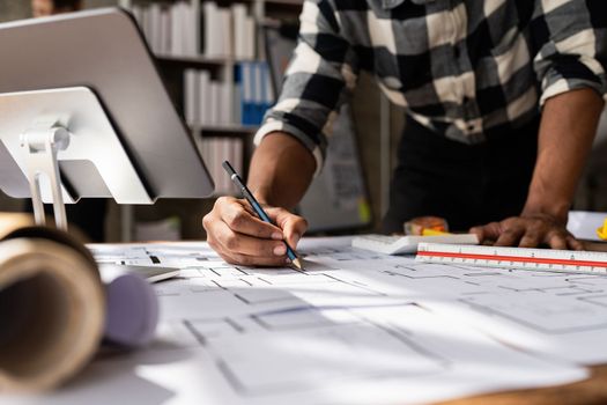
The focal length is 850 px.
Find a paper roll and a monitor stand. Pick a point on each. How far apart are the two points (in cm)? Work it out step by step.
Paper roll: at (128, 308), depth ≈ 66.2 cm
Monitor stand: at (46, 166), depth ≈ 90.5 cm
Gap across the image ≈ 18.4 cm
Depth gap = 90.5 - 66.2 = 24.3 cm
Straight-line distance = sqrt(gap across the image^2 + depth gap^2) = sqrt(18.4^2 + 24.3^2) = 30.5 cm
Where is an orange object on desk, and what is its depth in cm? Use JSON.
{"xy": [427, 226], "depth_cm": 121.8}
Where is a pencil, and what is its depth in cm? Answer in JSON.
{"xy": [259, 210], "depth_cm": 99.9}
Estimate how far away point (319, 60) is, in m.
1.373
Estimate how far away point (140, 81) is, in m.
0.864
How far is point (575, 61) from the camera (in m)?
1.241
